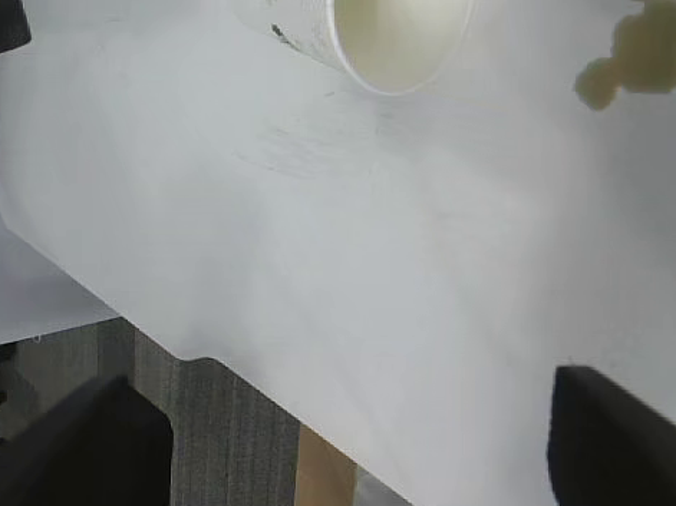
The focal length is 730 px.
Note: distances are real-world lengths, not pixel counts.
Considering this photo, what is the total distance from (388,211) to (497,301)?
78 mm

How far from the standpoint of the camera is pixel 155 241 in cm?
55.5

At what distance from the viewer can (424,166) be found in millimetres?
372

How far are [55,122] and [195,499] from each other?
5.028ft

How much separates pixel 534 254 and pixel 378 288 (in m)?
0.096

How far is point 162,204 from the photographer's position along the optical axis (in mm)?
544

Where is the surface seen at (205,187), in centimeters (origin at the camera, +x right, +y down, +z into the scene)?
(-9.1, -4.5, 50.3)

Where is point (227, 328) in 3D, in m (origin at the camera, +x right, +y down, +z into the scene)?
(-0.076, 0.052, 0.503)

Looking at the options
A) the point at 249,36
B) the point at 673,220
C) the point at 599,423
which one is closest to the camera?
the point at 599,423

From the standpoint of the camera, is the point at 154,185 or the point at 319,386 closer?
the point at 319,386

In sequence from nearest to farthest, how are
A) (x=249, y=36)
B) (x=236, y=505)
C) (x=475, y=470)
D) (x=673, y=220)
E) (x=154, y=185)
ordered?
1. (x=673, y=220)
2. (x=475, y=470)
3. (x=249, y=36)
4. (x=154, y=185)
5. (x=236, y=505)

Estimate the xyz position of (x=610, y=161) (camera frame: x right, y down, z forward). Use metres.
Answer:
(0.112, -0.038, 0.306)

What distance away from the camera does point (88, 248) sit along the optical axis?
630 millimetres

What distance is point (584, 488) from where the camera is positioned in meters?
0.107

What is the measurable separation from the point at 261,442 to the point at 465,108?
1.493m

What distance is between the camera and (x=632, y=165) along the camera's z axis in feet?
0.987

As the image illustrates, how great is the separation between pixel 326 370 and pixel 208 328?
0.118m

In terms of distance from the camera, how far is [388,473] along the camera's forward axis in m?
0.412

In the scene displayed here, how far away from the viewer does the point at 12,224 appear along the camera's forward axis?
0.750 meters

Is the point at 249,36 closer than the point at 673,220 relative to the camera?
No

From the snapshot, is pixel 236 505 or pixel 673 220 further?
pixel 236 505

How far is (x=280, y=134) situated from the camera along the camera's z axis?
0.443 metres
